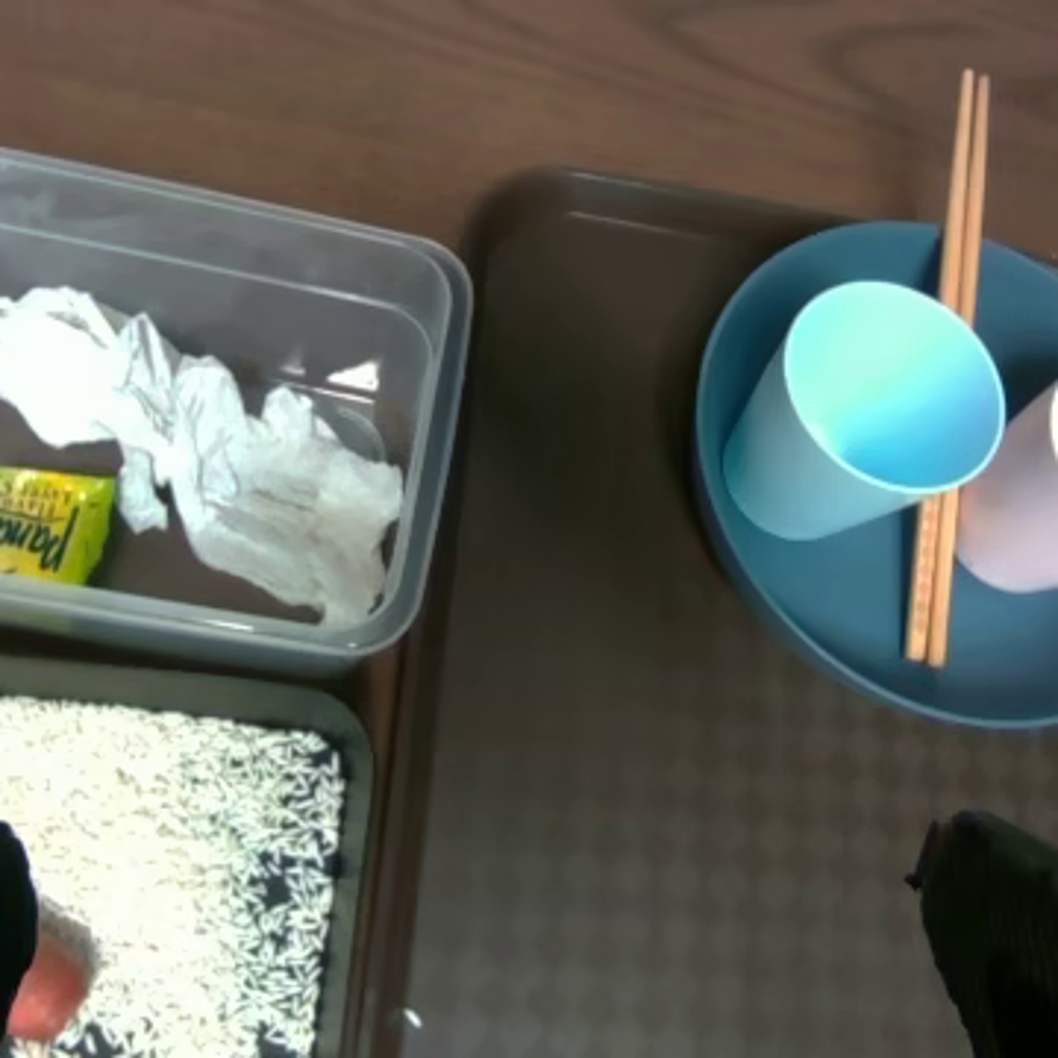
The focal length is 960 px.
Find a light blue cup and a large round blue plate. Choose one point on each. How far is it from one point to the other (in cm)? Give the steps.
Light blue cup: pixel (871, 421), depth ≈ 36.1 cm
Large round blue plate: pixel (1056, 650), depth ≈ 36.0 cm
Offset across the image ≈ 11.2 cm
Depth offset = 36.1 - 36.0 = 0.1 cm
Distance = √(offset across the image² + depth offset²) = √(11.2² + 0.1²) = 11.2 cm
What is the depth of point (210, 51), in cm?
42.9
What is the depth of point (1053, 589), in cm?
37.7
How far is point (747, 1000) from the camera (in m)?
0.325
